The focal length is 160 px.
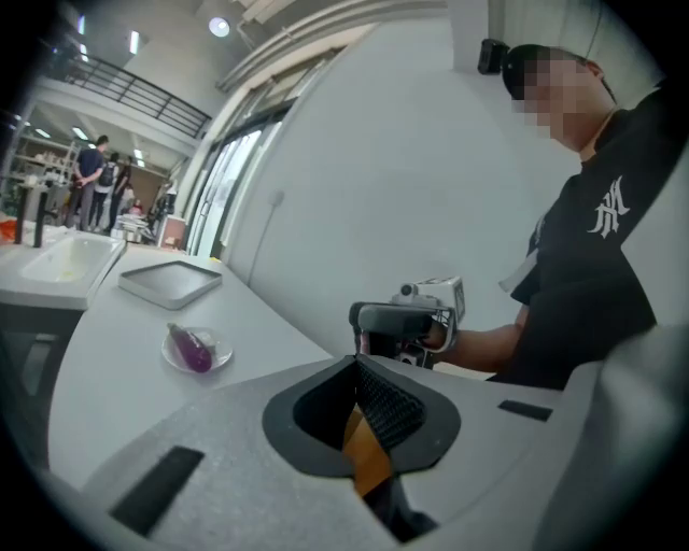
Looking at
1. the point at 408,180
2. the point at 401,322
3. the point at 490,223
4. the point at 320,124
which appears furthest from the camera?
the point at 320,124

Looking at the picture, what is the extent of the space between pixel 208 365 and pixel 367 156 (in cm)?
97.5

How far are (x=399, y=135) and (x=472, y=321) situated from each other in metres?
0.891

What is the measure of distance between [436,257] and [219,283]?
0.941 metres

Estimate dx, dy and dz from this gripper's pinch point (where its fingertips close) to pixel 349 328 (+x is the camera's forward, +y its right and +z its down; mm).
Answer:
(558, -1, 176)

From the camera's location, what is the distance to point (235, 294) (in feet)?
2.043

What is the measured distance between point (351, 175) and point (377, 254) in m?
0.422

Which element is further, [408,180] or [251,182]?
[251,182]

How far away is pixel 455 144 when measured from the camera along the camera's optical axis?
53.0 cm

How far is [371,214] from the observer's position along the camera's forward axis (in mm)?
668

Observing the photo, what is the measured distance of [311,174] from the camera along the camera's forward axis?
819mm

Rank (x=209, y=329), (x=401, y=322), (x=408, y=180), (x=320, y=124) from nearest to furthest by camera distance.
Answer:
(x=401, y=322)
(x=209, y=329)
(x=408, y=180)
(x=320, y=124)

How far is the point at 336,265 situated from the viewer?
28.06 inches

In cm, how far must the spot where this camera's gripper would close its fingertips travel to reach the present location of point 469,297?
57.4

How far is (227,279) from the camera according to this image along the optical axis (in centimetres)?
74.7

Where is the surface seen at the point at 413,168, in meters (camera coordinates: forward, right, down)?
(0.606, 0.288, -0.463)

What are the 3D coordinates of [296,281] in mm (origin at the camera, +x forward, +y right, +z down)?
(790, -255, 34)

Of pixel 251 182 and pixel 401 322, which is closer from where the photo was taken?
pixel 401 322

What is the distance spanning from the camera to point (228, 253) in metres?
1.048

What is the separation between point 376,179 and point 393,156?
145 millimetres

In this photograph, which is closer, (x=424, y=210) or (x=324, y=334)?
(x=424, y=210)

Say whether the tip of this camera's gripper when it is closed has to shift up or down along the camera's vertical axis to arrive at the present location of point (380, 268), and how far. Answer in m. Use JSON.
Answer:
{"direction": "up", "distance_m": 0.078}

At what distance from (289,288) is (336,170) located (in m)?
0.664

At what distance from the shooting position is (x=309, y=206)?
2.634 feet

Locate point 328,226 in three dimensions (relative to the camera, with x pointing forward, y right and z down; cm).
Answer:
(74.6, -8.8, -22.7)

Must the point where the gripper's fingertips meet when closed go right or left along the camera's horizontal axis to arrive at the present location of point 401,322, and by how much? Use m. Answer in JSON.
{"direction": "right", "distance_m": 0.045}

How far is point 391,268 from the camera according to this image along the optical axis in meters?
0.618
